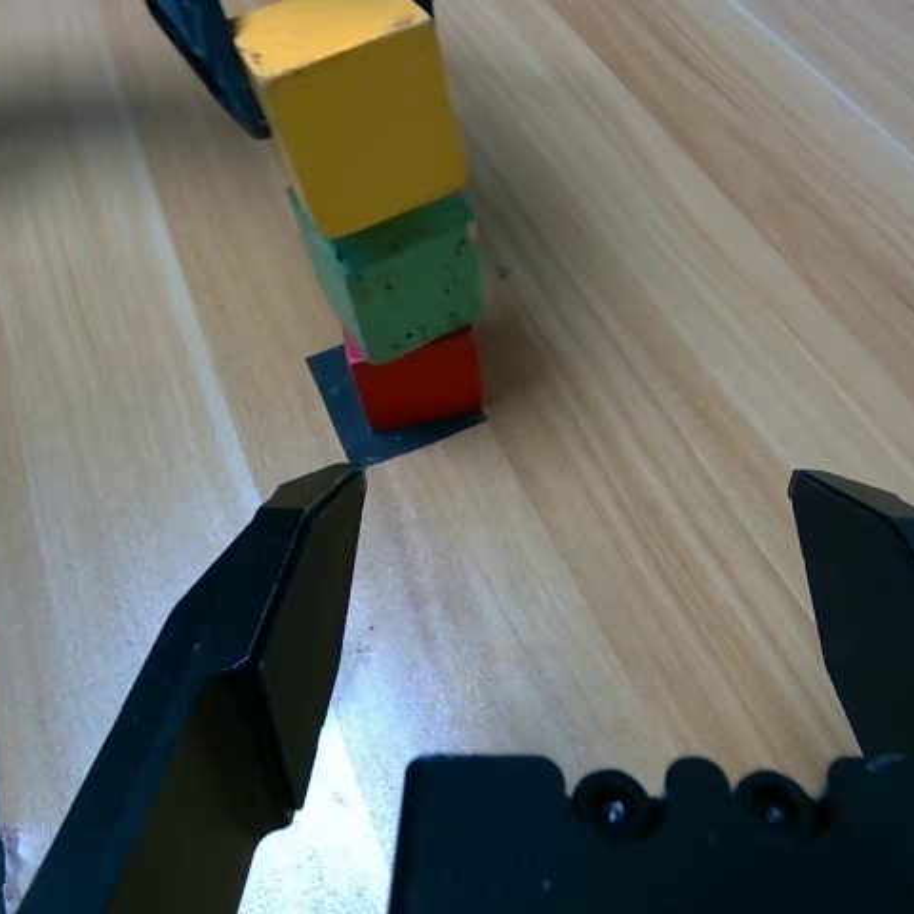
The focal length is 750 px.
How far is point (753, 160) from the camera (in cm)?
31.9
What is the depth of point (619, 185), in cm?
31.7
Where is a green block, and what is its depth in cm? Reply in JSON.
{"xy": [395, 277], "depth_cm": 19.8}
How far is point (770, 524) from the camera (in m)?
0.23
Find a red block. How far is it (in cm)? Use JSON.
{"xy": [416, 377], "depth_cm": 23.5}
